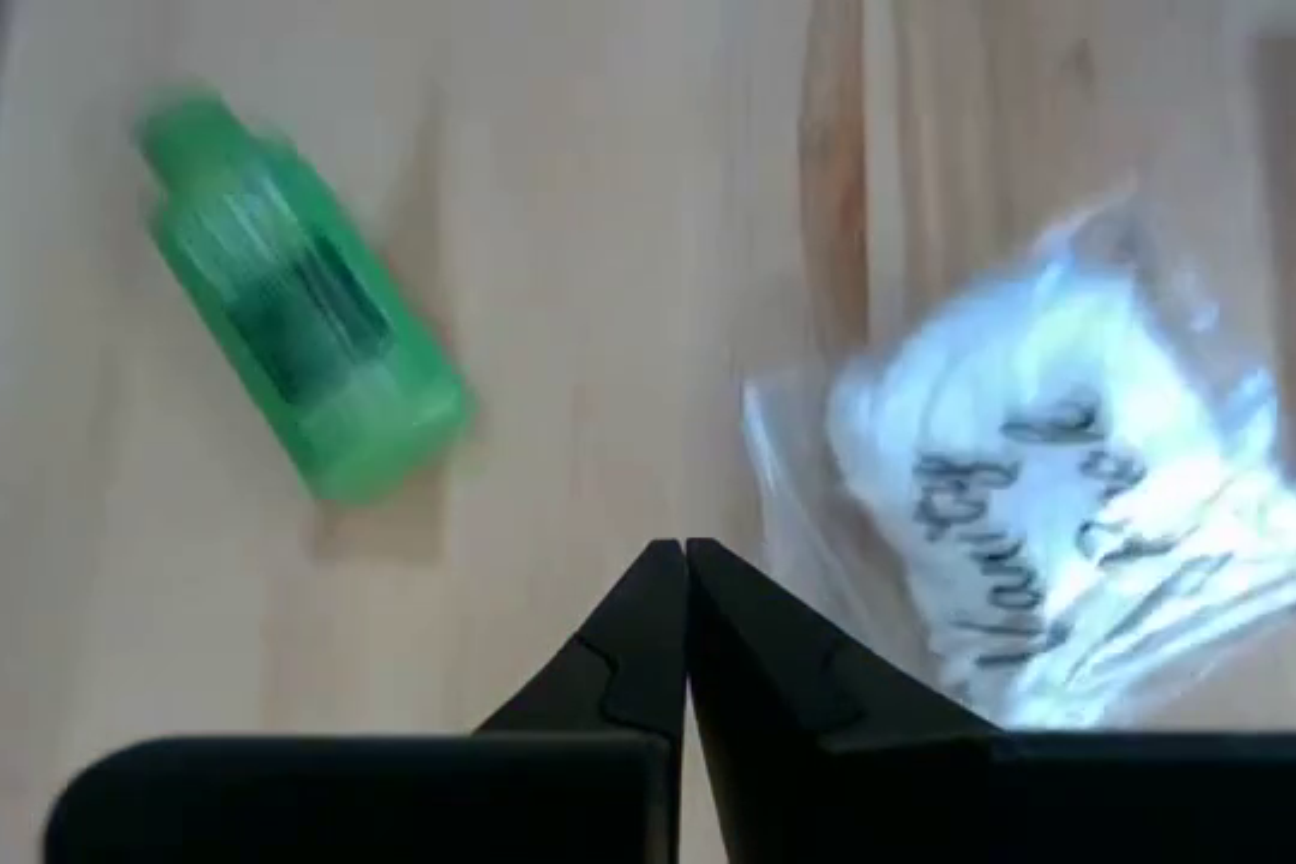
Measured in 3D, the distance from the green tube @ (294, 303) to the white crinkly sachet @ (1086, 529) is 6.3 in.
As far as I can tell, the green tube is 6.3 in from the camera.
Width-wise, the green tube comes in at 1.5 in.
